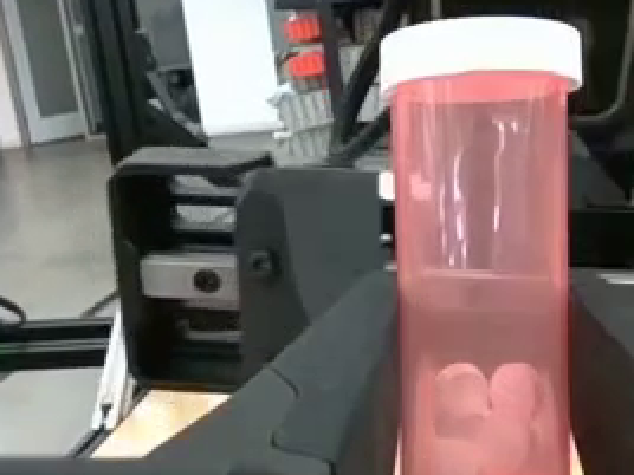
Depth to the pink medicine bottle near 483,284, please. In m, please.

approximately 0.09 meters

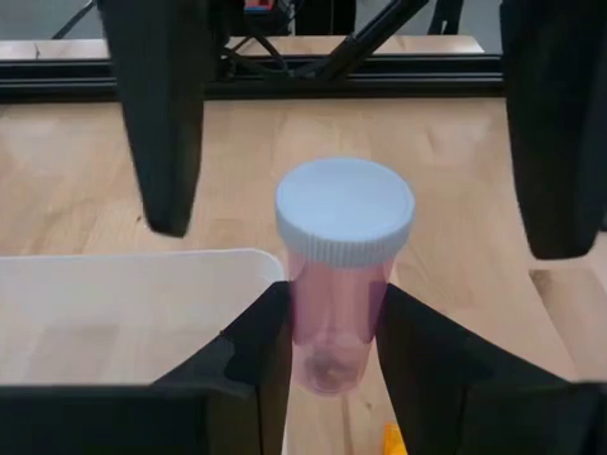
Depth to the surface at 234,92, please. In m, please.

approximately 0.46 meters

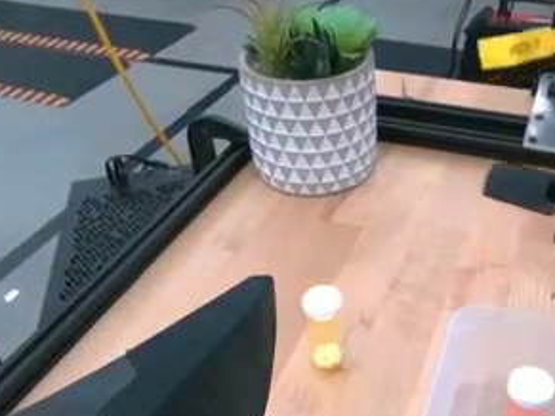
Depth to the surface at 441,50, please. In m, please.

approximately 2.91 meters

